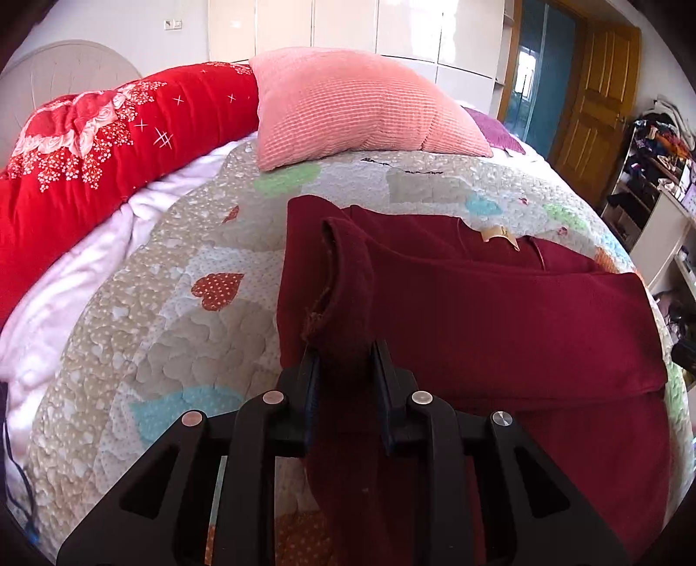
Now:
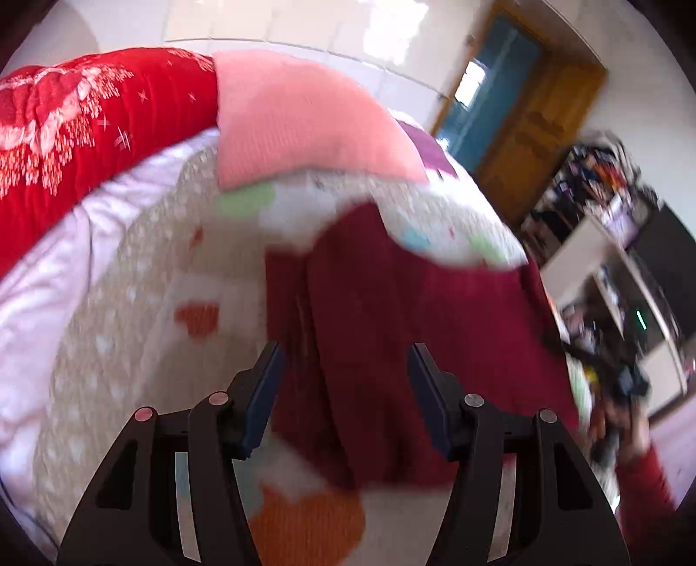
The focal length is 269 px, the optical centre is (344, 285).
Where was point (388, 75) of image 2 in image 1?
[440, 68]
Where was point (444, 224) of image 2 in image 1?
[514, 192]
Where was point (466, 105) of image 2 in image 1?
[525, 95]
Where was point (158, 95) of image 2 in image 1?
[194, 98]
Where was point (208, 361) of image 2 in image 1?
[215, 330]
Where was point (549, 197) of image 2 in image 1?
[622, 178]
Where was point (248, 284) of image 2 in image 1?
[277, 252]
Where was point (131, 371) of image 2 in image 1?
[137, 338]
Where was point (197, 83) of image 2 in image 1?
[234, 85]
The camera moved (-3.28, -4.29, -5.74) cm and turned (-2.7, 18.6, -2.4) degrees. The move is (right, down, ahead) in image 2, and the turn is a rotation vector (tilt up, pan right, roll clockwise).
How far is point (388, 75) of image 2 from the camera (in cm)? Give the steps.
In image 1: (440, 68)
Lens distortion: too large to triangulate
Depth ≈ 142.5 cm
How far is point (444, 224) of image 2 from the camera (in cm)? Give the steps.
In image 1: (514, 192)
Lens distortion: too large to triangulate
Depth ≈ 46.4 cm
